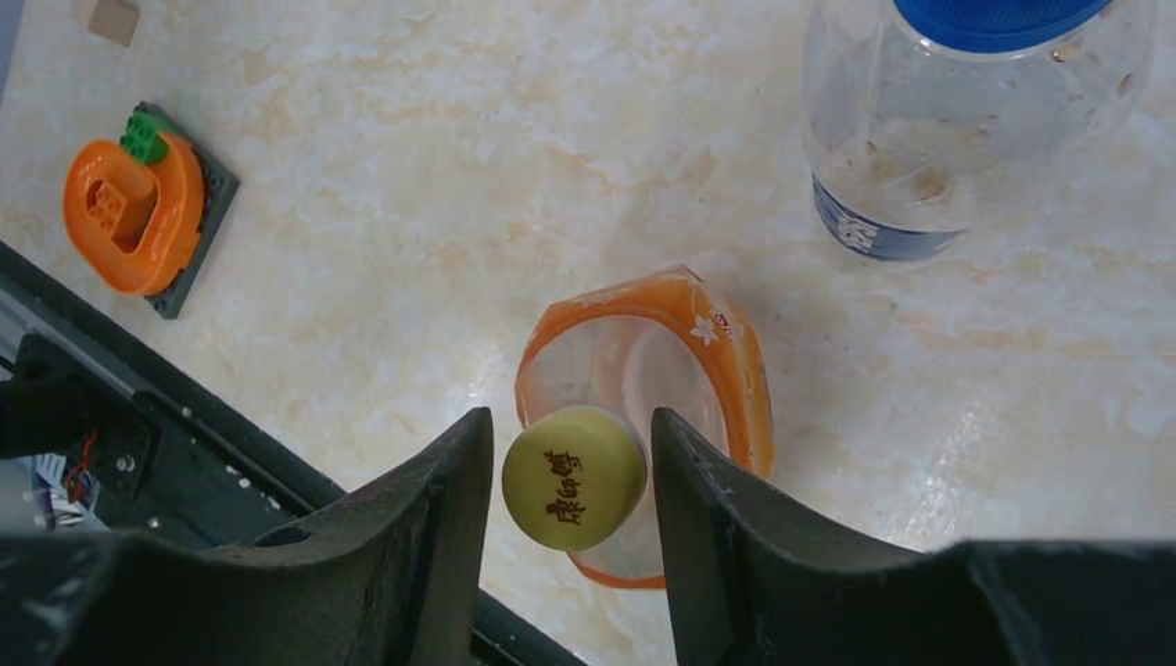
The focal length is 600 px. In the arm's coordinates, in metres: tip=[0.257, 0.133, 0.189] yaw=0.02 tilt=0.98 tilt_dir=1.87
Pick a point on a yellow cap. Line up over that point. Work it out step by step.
Yellow cap: pixel (573, 468)
Going straight down, the gripper lands at: (572, 419)
Error right in the image ≈ 0.008 m
Error up in the image ≈ -0.009 m
Image right, in the arm's axes = (cos(yaw), sin(yaw)) = (cos(0.02), sin(0.02)) = (1.000, 0.020)
Image up, in the arm's axes = (-sin(yaw), cos(yaw)) = (-0.020, 1.000)
Move = error right × image right + error up × image up = 0.008 × (1.000, 0.020) + (-0.009) × (-0.020, 1.000) = (0.008, -0.009) m
Goal = tip + move = (0.257, 0.133) + (0.008, -0.009) = (0.265, 0.124) m
Length of the move = √(0.008² + (-0.009)²) = 0.012 m
Lined up before moving (within 0.02 m)? 0.012 < 0.02, so yes
